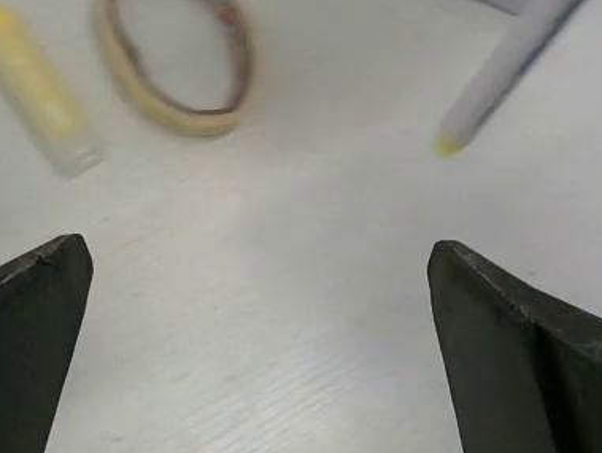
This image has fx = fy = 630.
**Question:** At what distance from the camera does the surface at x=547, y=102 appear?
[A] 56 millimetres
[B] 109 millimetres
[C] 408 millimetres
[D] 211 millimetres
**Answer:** C

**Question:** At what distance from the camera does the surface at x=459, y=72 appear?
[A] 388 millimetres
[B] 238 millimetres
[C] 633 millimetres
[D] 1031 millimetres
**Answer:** A

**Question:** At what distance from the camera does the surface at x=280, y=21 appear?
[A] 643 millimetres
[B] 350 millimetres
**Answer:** B

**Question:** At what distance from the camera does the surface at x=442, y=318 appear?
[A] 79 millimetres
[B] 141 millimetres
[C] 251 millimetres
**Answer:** B

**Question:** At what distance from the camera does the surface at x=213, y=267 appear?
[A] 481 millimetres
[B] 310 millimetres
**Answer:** B

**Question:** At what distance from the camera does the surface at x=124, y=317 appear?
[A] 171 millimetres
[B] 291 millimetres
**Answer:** B

